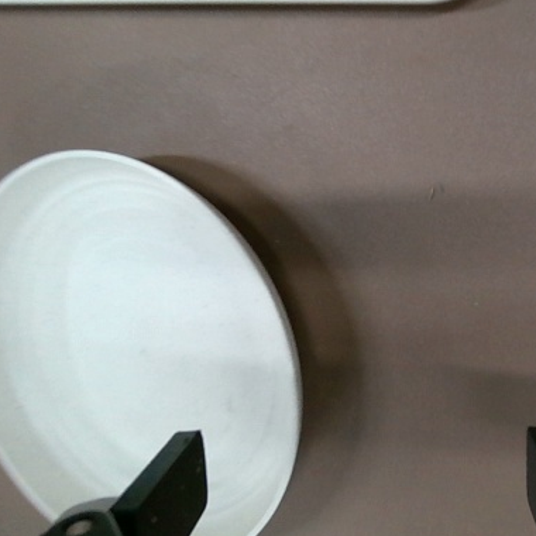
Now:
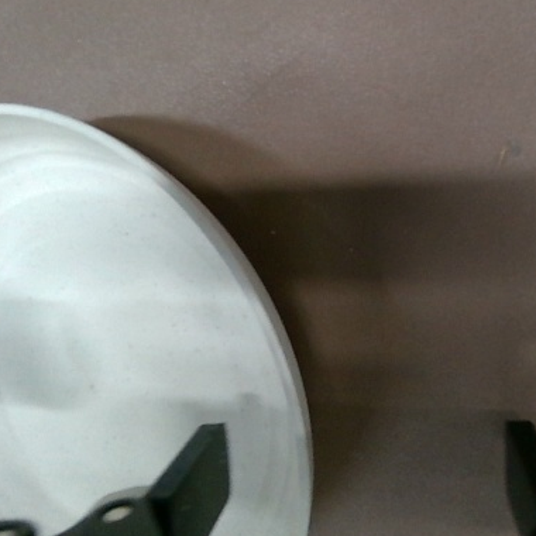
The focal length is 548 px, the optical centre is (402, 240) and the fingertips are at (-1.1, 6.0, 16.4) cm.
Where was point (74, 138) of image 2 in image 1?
[133, 172]
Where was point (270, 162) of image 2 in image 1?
[275, 191]
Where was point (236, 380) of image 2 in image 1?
[250, 346]
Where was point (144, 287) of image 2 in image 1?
[184, 278]
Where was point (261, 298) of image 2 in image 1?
[269, 287]
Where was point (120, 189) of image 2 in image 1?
[168, 208]
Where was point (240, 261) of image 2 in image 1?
[254, 261]
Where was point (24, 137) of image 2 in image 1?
[98, 170]
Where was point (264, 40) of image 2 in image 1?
[273, 107]
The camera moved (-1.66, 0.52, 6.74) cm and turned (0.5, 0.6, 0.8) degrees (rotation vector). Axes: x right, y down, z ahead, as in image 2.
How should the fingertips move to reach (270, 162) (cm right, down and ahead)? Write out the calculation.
Same point in image 1: (275, 191)
Lens distortion: small
Without the rotation = (275, 191) rotated by (-0.5, -0.6, -0.8) degrees = (268, 198)
Disparity in y = 198 - 162 = 36 px
Pixels from centre = 198 - 240 = -42 px
Depth = (focal length * move down - pixels from centre * move ahead) / disparity = (548 * 0.52 - (-42) * 6.74) / 36 = (284.96 - (-283.08)) / 36 = 568.04 / 36 = 15.8 cm
Right of the camera = (x - centre x) * depth / focal length = (270 - 402) * 15.8 / 548 = -3.8 cm
Down from the camera = (y - centre y) * depth / focal length = (162 - 240) * 15.8 / 548 = -2.2 cm
From the fingertips = (right, down, depth) - fingertips = (-3.8, -2.2, 15.8) - (-1.1, 6.0, 16.4) = (-2.7, -8.2, -0.6) cm
Between the fingers? no
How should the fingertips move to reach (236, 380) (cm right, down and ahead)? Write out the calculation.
Same point in image 1: (250, 346)
Lens distortion: small
Without the rotation = (250, 346) rotated by (-0.5, -0.6, -0.8) degrees = (245, 353)
Disparity in y = 353 - 380 = -27 px
Pixels from centre = 353 - 240 = 113 px
Depth = (focal length * move down - pixels from centre * move ahead) / disparity = (548 * 0.52 - 113 * 6.74) / (-27) = (284.96 - 761.62) / (-27) = -476.66 / (-27) = 17.7 cm
Right of the camera = (x - centre x) * depth / focal length = (236 - 402) * 17.7 / 548 = -5.4 cm
Down from the camera = (y - centre y) * depth / focal length = (380 - 240) * 17.7 / 548 = 4.5 cm
From the fingertips = (right, down, depth) - fingertips = (-5.4, 4.5, 17.7) - (-1.1, 6.0, 16.4) = (-4.3, -1.5, 1.3) cm
Between the fingers? no
